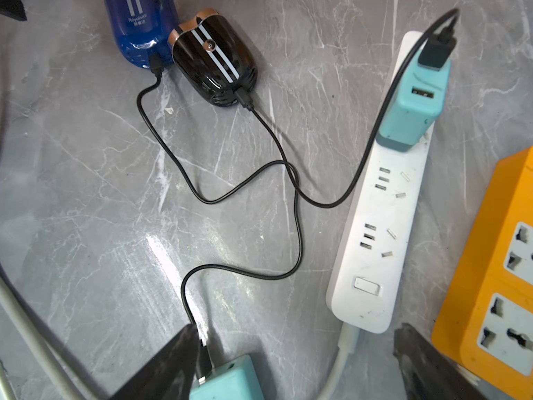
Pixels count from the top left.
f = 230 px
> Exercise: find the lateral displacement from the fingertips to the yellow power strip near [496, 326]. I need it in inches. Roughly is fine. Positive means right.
5
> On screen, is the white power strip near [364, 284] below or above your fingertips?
above
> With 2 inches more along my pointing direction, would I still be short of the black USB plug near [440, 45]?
yes
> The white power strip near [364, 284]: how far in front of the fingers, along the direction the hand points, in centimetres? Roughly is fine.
5
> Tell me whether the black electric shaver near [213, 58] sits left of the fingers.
yes
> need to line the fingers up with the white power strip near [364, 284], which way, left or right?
right
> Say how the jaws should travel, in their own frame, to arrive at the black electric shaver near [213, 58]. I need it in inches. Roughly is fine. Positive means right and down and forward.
(-3, -4, 6)
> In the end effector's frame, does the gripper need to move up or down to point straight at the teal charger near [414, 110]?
up
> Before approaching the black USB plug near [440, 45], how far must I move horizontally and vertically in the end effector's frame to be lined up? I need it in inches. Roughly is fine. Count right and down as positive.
(3, -4)
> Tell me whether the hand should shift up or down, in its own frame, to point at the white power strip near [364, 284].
down
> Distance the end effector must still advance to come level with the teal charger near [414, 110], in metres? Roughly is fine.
0.08
